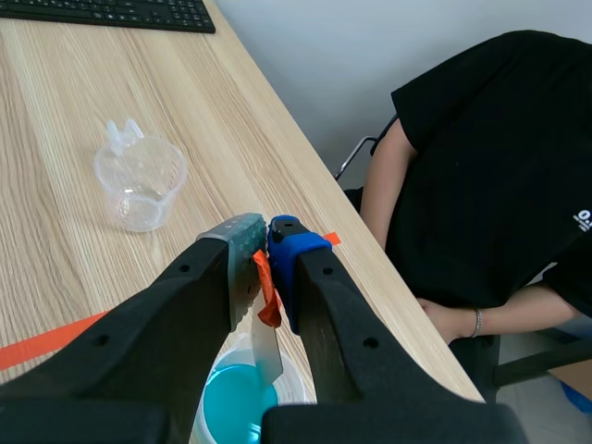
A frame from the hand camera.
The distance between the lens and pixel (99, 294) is 0.383 m.
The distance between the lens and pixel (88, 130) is 0.487 m.
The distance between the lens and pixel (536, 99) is 0.561 m.
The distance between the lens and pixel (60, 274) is 0.379 m.
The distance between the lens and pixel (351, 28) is 0.795 m.
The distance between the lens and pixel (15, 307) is 0.348 m.
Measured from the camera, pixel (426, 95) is 0.673 m away.
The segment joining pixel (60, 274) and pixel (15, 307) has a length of 0.048 m.
